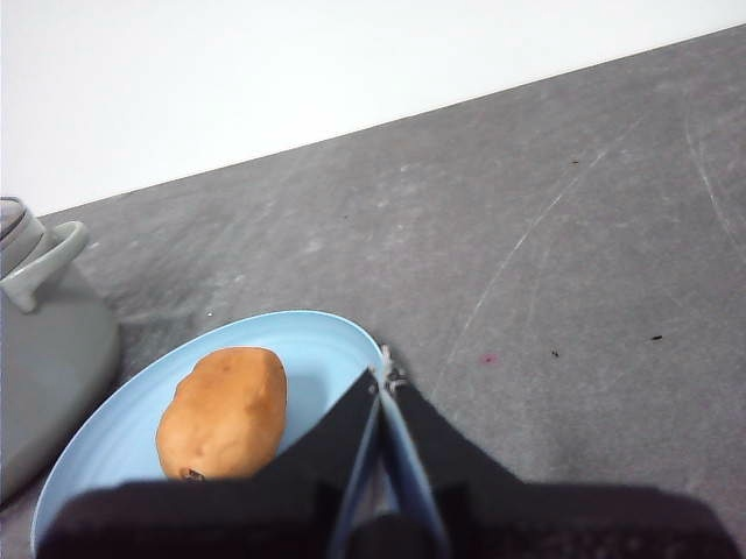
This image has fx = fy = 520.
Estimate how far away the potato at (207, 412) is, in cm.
25.4
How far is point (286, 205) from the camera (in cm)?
60.8
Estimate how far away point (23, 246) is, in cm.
33.1
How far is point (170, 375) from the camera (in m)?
0.362
